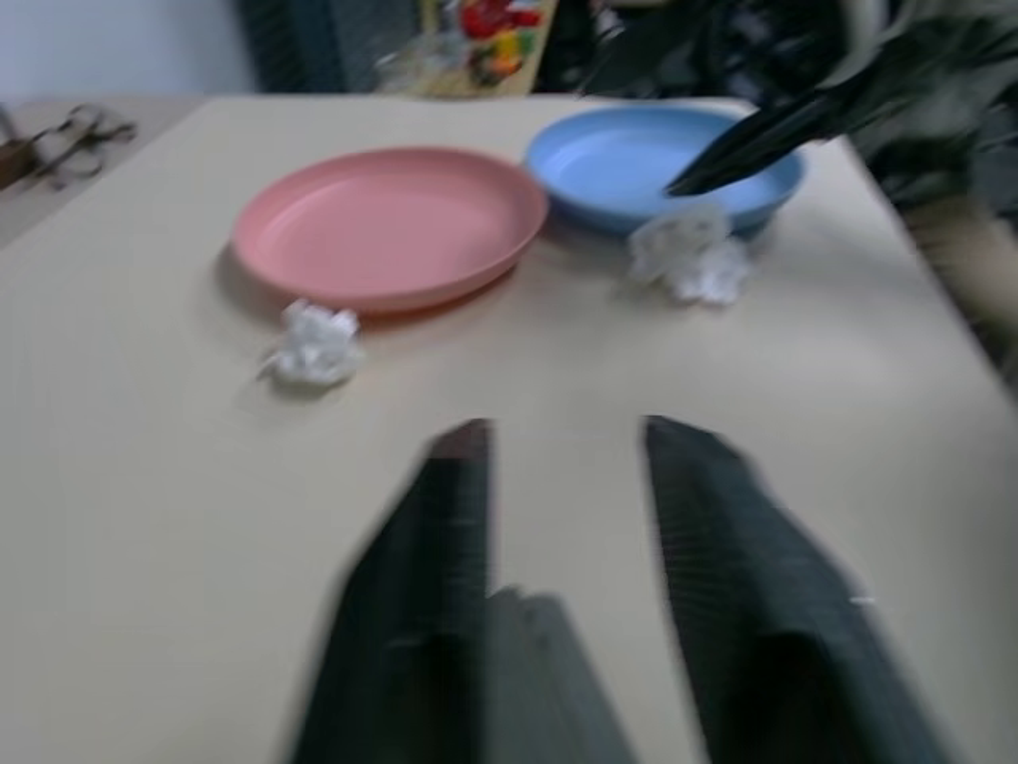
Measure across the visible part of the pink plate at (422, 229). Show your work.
Real size: about 18.3 cm
Endpoints: (236, 229), (538, 229)
Apparent size = 538 - 236 = 302 px
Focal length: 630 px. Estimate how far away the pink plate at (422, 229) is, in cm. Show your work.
Depth = focal length * real size / apparent size = 630 * 18.3 / 302 = 38.2 cm
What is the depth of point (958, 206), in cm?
93.5
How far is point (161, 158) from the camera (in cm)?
52.4
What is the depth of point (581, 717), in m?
0.171
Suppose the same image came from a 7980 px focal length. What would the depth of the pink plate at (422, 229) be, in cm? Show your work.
Depth = focal length * real size / apparent size = 7980 * 18.3 / 302 = 483.6 cm
